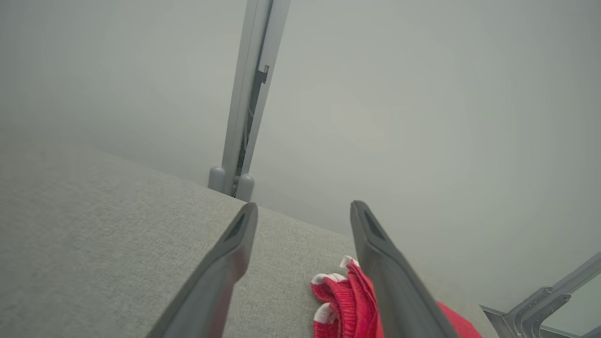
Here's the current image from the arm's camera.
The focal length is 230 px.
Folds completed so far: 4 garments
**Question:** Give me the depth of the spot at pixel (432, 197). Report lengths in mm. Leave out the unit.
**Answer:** 572

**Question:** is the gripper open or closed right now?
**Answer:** Open.

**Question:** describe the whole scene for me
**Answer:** Two dark gripper fingers reach over a grey, fabric-like surface with a plain pale grey background behind it. A bunched-up red piece of fabric with white parts lies near the right finger. A grey metal upright stands at the back, and more metal framing shows at the lower right.

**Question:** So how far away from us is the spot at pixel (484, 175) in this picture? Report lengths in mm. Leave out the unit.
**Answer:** 524

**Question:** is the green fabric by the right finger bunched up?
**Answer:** It's bunched up, but it's red, not green.

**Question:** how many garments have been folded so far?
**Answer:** 4 garments have been folded so far.

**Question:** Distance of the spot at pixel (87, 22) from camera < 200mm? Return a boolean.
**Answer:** False

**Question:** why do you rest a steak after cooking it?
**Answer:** Resting lets the juices settle so less runs out when you cut it.

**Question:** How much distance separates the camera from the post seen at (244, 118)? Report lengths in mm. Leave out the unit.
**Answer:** 550

